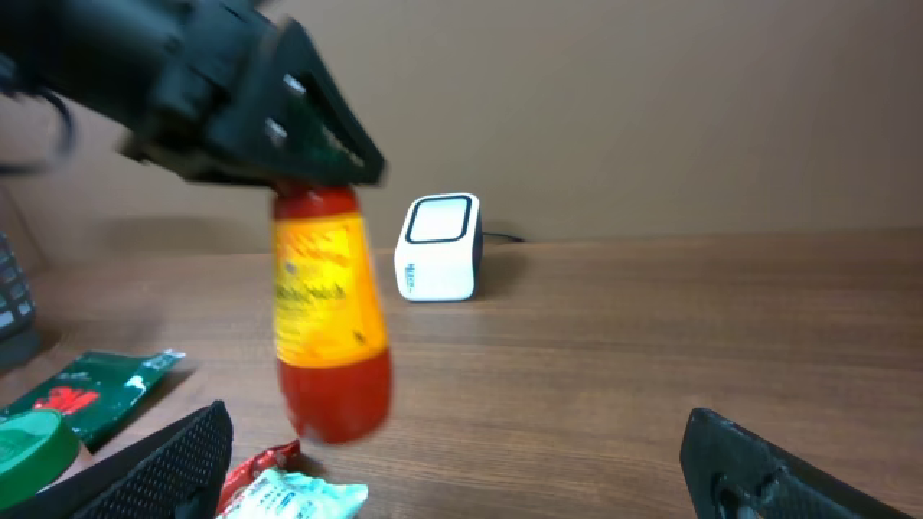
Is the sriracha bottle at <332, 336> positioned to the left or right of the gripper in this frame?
From what I can see, left.
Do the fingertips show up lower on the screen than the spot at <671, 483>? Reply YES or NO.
NO.
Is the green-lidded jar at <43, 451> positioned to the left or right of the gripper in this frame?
From what I can see, left.
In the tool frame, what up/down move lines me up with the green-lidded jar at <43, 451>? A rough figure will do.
It's 15 cm down.
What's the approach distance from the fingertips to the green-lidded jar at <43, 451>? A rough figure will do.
It's 13 cm.
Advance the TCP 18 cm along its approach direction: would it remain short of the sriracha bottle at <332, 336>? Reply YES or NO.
NO
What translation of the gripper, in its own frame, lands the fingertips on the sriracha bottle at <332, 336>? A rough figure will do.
It's 6 cm left, 5 cm down and 10 cm forward in the gripper's frame.
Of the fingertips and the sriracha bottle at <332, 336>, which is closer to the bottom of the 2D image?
The fingertips are nearer the bottom of the 2D image than the sriracha bottle at <332, 336>.
